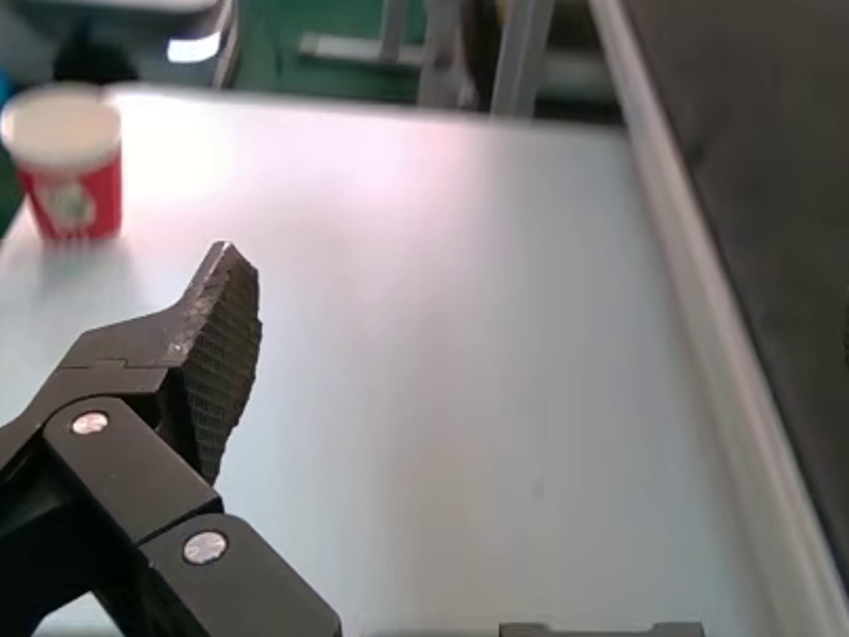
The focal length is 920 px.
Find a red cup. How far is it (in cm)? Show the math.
Pixel: (68, 168)
Opposite edges: (59, 87), (64, 240)
Apparent size = √((64 - 59)² + (240 - 87)²) = 153 px
Actual size ≈ 11.6 cm
Depth = focal length · actual size / apparent size = 920 · 11.6 / 153 = 69.8 cm
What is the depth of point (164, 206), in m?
0.753
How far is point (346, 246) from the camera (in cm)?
73.6
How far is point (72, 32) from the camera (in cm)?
201.6
